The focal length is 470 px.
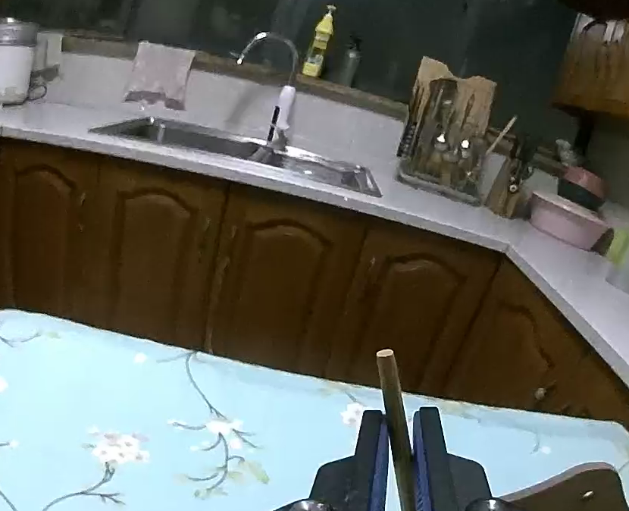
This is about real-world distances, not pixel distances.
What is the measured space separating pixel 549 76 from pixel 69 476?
1.962 meters

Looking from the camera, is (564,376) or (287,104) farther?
(287,104)

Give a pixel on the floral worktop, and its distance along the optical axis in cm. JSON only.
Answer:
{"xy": [76, 452], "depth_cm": 30.7}

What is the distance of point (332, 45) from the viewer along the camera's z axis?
158.5cm

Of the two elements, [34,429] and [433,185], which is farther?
[433,185]

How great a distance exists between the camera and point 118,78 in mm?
1538

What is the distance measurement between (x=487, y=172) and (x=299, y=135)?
2.202 ft

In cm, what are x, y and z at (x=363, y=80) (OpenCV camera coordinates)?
(16.1, -64.9, 164.6)

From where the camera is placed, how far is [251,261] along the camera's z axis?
3.856 feet

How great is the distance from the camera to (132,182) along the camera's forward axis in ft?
3.624

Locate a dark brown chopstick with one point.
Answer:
(400, 452)

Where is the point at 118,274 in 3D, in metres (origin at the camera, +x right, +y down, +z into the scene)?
(-0.534, 0.039, 1.192)

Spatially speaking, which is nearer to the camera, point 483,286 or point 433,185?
point 483,286

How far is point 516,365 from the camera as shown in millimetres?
946

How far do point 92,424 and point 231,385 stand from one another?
0.471ft

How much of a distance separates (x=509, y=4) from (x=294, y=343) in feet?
4.980

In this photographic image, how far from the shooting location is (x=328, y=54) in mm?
1596

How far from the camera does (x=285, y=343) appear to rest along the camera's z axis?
125.7cm

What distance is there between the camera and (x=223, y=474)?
0.329 meters
